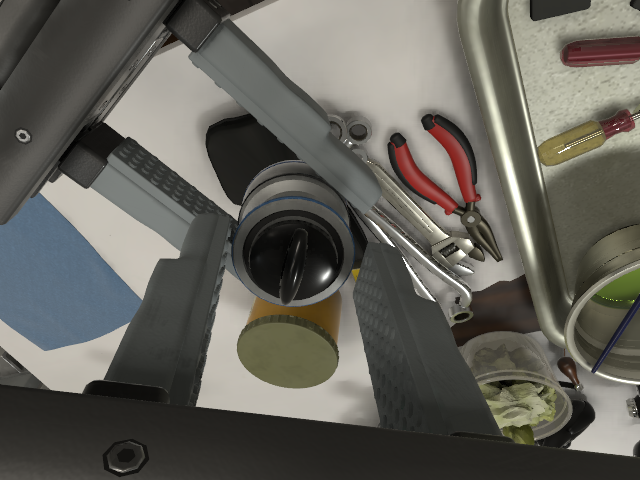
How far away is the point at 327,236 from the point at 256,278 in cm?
2.5

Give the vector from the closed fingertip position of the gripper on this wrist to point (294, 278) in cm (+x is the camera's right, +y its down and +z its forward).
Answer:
(0.1, 0.6, -1.2)

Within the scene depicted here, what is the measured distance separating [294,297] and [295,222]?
25mm

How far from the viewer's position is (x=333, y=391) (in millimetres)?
531

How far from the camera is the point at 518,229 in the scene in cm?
34.1

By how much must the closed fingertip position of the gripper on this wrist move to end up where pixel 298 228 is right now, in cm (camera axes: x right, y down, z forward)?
(0.2, -0.9, -1.1)

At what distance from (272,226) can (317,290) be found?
0.025 metres

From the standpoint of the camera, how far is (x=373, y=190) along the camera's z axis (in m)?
0.166

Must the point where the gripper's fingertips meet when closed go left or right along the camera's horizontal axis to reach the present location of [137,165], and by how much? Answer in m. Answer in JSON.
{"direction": "left", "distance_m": 0.052}

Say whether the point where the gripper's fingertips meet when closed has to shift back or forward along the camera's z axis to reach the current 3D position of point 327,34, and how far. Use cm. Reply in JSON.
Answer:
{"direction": "forward", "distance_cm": 15.3}

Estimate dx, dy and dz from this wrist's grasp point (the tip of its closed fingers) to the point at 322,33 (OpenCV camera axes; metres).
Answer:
(0.009, -0.132, 0.153)

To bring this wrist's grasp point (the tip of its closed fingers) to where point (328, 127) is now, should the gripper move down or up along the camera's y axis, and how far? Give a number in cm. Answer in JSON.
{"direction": "up", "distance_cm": 4.1}

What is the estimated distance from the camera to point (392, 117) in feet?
1.092

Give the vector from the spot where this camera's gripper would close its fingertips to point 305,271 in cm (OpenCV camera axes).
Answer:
(0.3, 0.4, -0.5)

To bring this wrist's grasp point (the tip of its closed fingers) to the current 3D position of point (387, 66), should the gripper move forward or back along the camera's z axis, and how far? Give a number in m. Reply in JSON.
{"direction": "forward", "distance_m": 0.160}

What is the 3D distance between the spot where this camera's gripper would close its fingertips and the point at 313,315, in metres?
0.240

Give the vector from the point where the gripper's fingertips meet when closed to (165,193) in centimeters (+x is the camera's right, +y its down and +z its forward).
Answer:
(-4.3, -2.1, 1.1)

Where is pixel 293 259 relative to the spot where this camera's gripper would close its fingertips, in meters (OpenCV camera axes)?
(0.000, 0.000, -0.013)

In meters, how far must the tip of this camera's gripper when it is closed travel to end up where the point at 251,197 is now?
0.027

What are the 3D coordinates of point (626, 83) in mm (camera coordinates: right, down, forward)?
(184, -94, 298)
